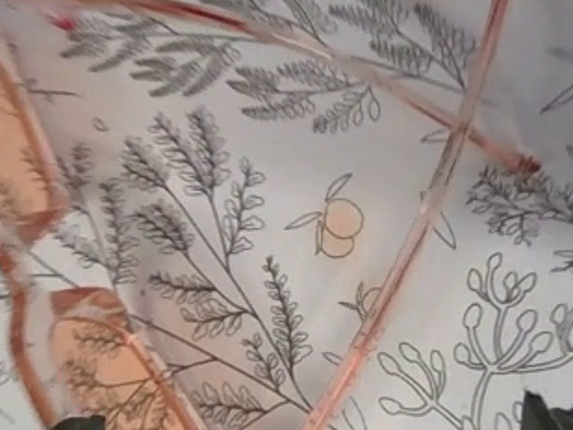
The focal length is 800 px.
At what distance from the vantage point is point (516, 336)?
0.552 ft

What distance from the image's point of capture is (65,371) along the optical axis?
0.21 metres

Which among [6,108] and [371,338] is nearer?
[371,338]

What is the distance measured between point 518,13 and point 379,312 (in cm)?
7.2

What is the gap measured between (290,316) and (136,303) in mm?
40

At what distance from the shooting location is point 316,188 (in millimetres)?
184

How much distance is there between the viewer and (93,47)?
0.673ft

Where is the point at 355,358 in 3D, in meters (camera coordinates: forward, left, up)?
(0.180, -0.016, -0.032)

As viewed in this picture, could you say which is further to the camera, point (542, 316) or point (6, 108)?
point (6, 108)

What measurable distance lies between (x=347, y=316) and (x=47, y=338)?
80 millimetres

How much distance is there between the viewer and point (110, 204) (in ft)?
0.67

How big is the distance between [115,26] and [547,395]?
136 millimetres

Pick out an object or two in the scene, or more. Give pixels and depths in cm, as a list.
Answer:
- sunglasses (84,264): 20.5 cm

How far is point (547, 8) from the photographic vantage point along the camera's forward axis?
0.17 meters

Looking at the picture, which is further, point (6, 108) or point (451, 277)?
point (6, 108)

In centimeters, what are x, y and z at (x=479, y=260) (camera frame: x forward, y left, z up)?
(17.1, -4.2, -1.0)

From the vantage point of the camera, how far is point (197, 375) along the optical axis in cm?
19.4

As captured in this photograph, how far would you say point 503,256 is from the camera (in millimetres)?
169
